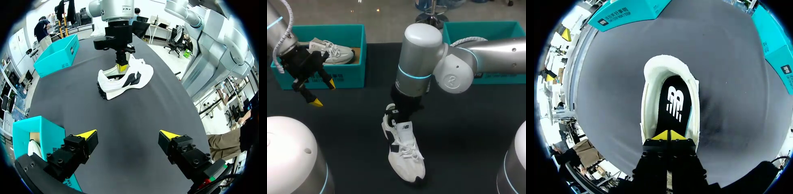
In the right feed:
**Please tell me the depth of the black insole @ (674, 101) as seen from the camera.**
about 13 cm

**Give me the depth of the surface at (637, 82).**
about 20 cm

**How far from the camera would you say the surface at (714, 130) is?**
about 17 cm

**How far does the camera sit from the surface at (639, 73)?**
about 20 cm

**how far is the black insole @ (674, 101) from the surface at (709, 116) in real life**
about 10 cm

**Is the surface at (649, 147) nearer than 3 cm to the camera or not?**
nope

